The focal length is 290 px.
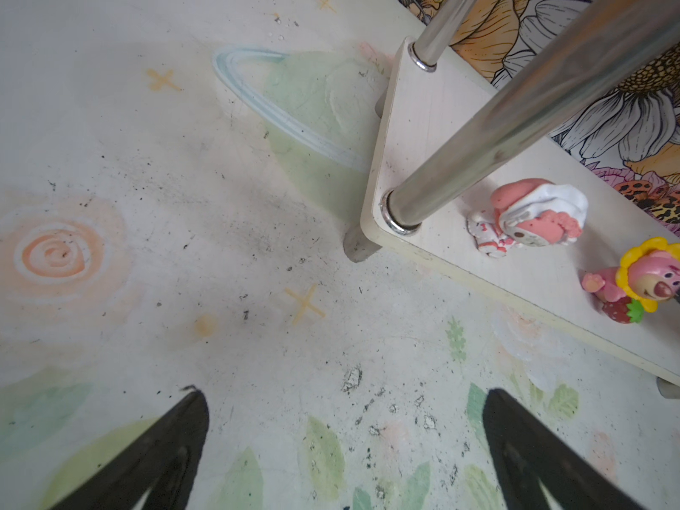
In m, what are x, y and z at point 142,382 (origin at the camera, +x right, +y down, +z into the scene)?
(-0.104, 0.063, 0.156)

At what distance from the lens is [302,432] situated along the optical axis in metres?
0.180

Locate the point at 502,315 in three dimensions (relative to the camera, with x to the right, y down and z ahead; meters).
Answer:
(0.164, 0.056, 0.284)

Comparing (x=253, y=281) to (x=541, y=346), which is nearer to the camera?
(x=253, y=281)

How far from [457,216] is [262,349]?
0.157 m

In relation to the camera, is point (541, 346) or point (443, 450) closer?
point (443, 450)

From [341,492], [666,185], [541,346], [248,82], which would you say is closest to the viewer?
[341,492]

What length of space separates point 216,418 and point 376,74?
0.338m

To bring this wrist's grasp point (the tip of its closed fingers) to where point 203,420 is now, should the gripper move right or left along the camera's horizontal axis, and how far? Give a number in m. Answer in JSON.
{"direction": "left", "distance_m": 0.046}

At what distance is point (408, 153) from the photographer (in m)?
0.201

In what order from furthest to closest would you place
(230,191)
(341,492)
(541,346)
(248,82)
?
(541,346) > (248,82) > (230,191) > (341,492)

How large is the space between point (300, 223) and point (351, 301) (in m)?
0.069

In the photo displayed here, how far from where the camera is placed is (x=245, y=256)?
0.198 metres

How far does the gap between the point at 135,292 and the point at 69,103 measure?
0.123 m

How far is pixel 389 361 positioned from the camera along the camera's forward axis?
8.59 inches

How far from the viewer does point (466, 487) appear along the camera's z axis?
213 millimetres

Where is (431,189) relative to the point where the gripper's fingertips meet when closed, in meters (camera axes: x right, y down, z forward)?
(0.044, -0.079, 0.047)

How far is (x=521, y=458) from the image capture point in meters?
0.078

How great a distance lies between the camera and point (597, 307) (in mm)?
241

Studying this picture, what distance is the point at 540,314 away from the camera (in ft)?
0.712

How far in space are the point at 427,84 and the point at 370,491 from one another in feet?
0.947

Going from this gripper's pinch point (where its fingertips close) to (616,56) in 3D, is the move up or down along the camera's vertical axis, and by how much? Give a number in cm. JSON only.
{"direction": "up", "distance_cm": 10.0}

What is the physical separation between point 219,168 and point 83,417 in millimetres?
152

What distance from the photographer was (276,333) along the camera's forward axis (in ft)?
0.627

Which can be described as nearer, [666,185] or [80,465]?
[80,465]

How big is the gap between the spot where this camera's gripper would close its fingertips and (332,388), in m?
0.106

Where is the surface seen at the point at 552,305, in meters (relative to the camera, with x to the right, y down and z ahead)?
(0.162, 0.036, 0.214)
